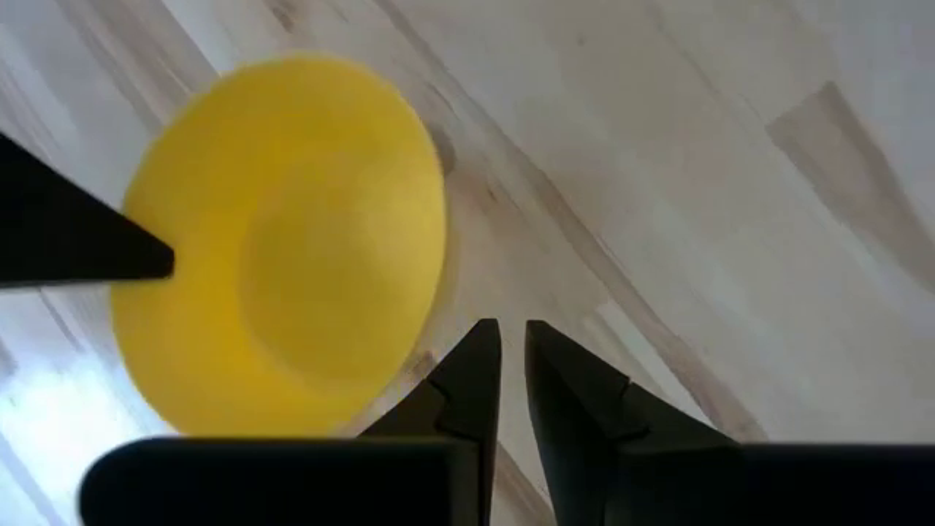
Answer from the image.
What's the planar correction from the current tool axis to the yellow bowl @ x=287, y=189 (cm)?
left by 7.8 cm / up by 2.4 cm

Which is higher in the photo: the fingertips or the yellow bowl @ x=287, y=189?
the yellow bowl @ x=287, y=189

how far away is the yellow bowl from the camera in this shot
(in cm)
roughly 17.2 cm

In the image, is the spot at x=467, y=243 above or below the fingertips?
above

